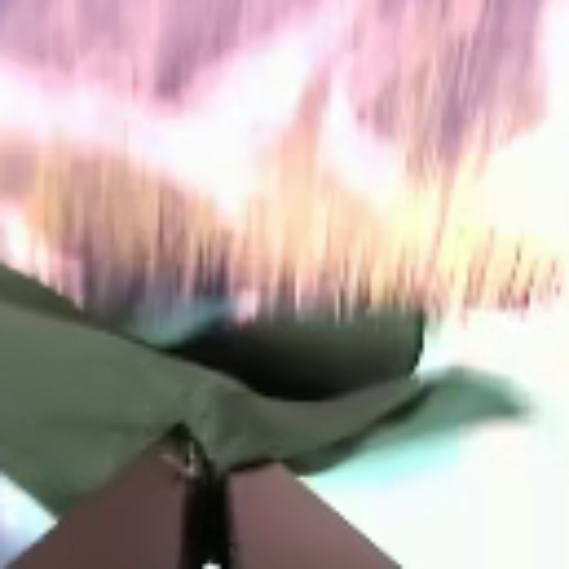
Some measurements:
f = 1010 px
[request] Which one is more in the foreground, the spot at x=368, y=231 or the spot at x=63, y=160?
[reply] the spot at x=368, y=231
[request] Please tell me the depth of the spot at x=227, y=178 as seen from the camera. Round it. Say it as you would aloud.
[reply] sixty-nine centimetres
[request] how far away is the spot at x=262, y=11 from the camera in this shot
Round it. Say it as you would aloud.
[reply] seventy-three centimetres
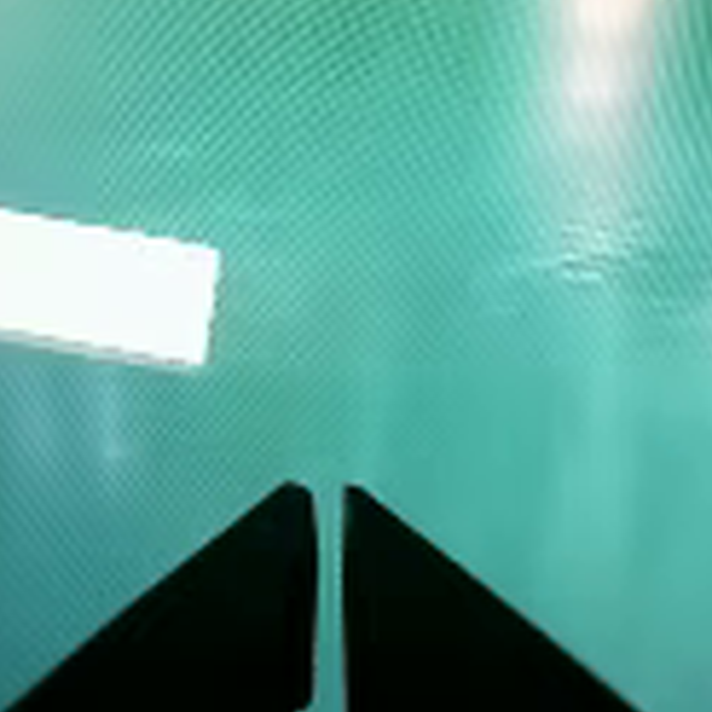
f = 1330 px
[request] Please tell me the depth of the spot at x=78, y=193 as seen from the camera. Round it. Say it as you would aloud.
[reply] thirty-six centimetres
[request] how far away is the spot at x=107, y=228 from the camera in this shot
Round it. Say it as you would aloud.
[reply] thirty-six centimetres
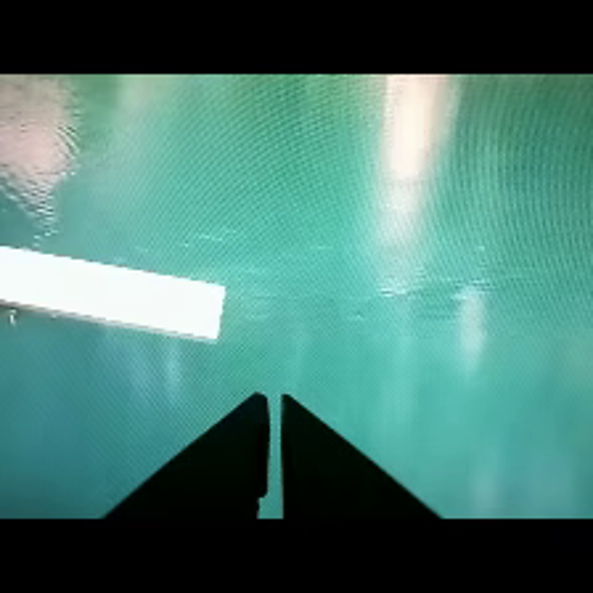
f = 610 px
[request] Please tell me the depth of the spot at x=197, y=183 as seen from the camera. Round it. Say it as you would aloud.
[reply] thirty-six centimetres
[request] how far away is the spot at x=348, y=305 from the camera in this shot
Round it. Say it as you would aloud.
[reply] thirty-five centimetres
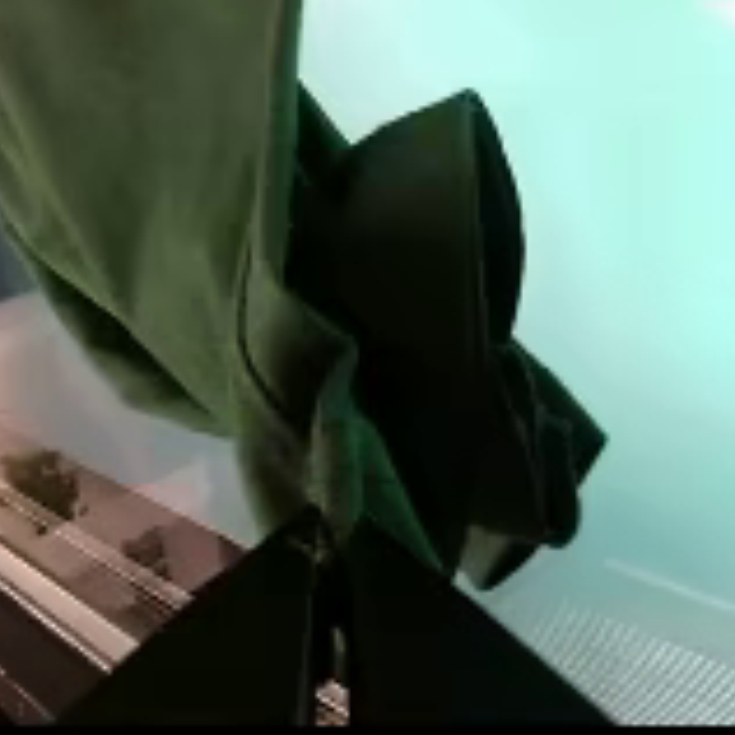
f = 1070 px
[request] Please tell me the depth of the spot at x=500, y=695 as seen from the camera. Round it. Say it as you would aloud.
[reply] ten centimetres
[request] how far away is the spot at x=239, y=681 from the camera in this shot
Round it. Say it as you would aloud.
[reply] eleven centimetres
